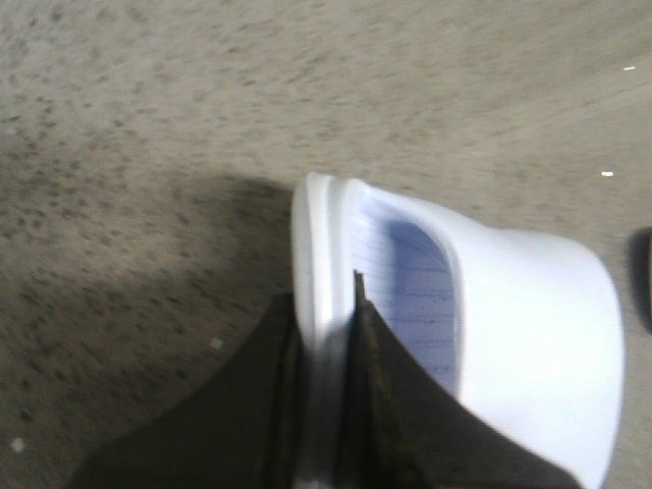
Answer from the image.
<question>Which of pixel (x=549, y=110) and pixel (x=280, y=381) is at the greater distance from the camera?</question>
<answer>pixel (x=549, y=110)</answer>
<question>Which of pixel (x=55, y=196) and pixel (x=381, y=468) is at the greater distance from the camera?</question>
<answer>pixel (x=55, y=196)</answer>
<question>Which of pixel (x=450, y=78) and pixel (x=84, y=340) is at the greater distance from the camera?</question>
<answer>pixel (x=450, y=78)</answer>
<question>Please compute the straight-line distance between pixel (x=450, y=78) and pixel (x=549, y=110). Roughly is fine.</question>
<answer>4 in</answer>
